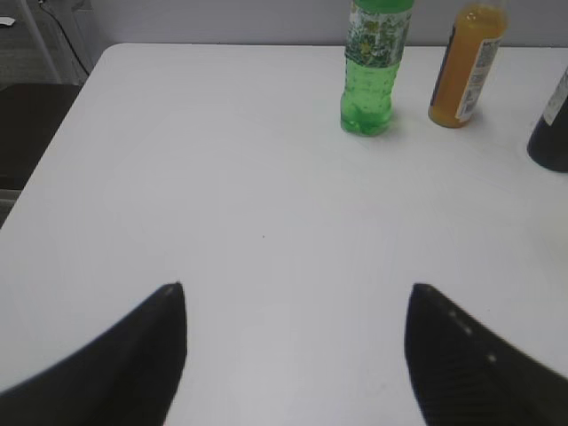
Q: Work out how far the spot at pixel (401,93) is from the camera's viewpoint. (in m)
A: Estimated at 0.553 metres.
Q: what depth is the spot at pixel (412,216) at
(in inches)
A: Roughly 16.3 inches from the viewpoint.
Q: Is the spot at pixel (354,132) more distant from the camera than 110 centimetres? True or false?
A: false
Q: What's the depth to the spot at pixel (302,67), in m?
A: 0.588 metres.
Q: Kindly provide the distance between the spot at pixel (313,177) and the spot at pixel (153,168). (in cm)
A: It's about 16.5 centimetres.
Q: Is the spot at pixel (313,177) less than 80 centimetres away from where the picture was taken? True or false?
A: true
